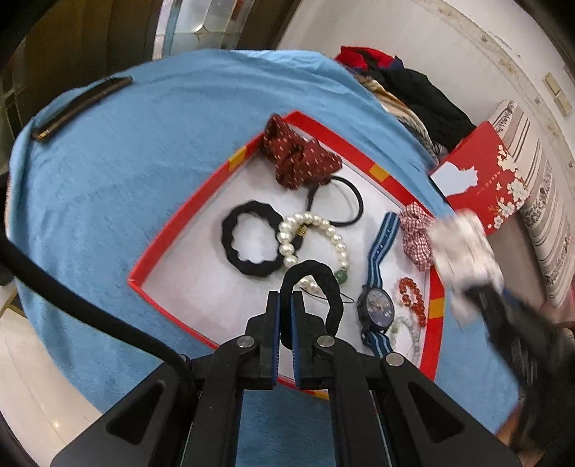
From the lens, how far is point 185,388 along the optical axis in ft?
0.169

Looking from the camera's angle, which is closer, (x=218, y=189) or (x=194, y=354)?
(x=194, y=354)

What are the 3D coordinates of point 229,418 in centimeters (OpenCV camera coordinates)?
(-1.4, 4.4, 4.0)

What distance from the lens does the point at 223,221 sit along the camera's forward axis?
0.508ft

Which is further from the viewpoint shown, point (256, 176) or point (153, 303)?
point (256, 176)

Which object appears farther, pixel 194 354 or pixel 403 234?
pixel 403 234

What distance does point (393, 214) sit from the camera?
223mm

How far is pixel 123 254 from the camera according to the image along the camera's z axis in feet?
0.406

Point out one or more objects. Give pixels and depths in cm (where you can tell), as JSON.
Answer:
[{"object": "black band", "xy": [324, 283]}, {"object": "red tray", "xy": [182, 222], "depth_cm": 13.6}]

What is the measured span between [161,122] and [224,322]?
0.208 m

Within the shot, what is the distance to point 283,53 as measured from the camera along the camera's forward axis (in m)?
0.411

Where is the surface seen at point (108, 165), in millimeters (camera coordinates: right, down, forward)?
(-160, -67, 142)

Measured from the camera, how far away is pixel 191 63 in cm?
25.9

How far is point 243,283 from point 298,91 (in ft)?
1.183

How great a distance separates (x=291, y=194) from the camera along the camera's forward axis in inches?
8.02

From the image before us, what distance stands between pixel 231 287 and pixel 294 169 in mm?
104

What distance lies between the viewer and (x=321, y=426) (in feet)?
0.401

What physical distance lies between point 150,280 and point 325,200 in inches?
6.81
